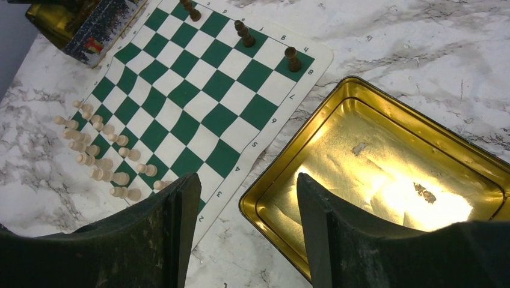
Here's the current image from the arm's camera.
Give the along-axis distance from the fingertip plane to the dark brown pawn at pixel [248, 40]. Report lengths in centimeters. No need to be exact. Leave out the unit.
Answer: 25
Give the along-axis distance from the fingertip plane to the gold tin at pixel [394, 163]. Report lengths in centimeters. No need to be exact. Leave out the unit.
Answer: 7
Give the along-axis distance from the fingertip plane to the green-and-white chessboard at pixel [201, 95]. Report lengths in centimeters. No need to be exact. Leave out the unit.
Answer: 20
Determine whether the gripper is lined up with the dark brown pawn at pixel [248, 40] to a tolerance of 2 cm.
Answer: no
